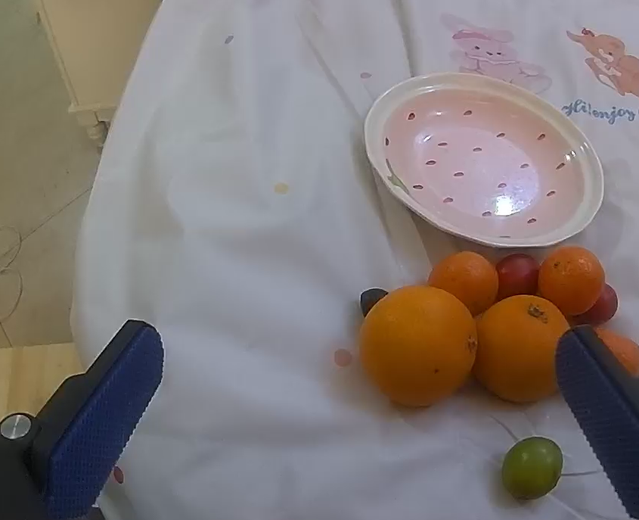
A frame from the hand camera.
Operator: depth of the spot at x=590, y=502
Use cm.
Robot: 19.2 cm
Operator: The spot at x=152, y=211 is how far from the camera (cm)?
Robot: 31.2 cm
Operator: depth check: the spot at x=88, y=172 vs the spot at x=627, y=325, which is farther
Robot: the spot at x=88, y=172
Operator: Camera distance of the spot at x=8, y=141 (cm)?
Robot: 111.4 cm
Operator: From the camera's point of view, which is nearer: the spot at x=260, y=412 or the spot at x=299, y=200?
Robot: the spot at x=260, y=412
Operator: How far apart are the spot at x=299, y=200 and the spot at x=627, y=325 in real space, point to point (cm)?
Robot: 23.9 cm
